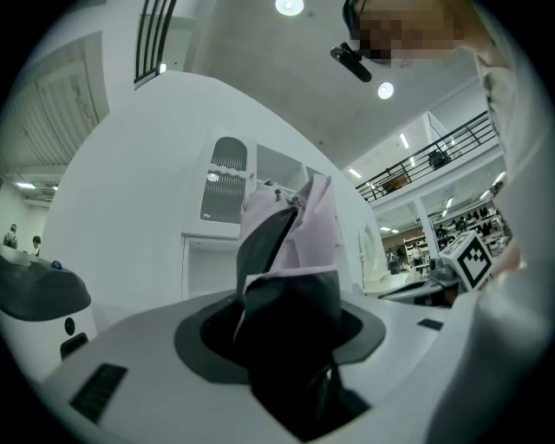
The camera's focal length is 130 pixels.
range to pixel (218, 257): 664mm.
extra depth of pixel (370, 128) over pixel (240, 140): 2714mm.
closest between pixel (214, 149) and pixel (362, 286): Pixel (214, 149).
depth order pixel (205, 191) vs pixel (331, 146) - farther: Pixel (331, 146).
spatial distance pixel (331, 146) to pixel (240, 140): 5266mm.
